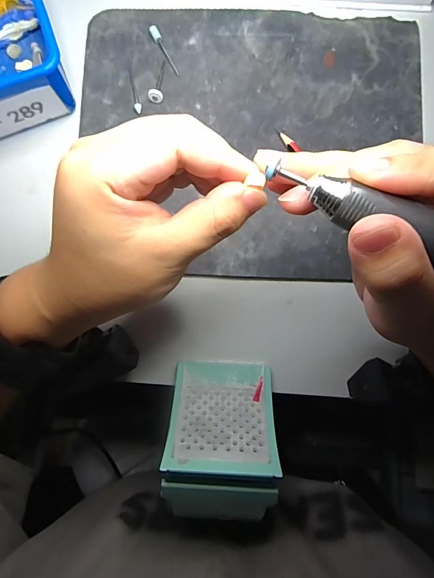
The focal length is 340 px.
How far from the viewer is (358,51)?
305mm

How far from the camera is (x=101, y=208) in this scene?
143mm

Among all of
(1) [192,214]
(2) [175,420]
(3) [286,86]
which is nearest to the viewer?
(1) [192,214]

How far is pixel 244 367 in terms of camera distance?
277 millimetres

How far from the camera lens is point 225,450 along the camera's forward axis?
230 mm

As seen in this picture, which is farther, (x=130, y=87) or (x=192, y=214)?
(x=130, y=87)

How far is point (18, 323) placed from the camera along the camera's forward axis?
181 millimetres

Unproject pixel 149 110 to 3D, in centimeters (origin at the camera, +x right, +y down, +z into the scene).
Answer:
(-6.0, -15.8, 30.2)

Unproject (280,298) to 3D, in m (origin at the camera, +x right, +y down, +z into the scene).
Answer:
(0.054, 0.008, 0.288)

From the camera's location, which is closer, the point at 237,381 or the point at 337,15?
the point at 237,381

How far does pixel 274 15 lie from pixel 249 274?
0.24 meters

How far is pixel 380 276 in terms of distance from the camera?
0.12m

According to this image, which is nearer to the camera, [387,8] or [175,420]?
[175,420]

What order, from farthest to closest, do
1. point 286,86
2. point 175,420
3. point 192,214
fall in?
point 286,86 → point 175,420 → point 192,214

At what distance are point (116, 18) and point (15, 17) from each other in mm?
85

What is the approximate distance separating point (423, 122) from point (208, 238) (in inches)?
10.38

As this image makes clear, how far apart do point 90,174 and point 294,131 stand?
8.66 inches

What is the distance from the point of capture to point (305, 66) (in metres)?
0.30

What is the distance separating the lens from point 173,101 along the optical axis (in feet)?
0.99

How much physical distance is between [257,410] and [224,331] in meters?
0.07

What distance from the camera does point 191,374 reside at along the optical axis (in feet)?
0.90

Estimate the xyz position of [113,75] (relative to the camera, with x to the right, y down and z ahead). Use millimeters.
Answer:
(-92, -190, 305)

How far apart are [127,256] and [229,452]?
0.501 feet
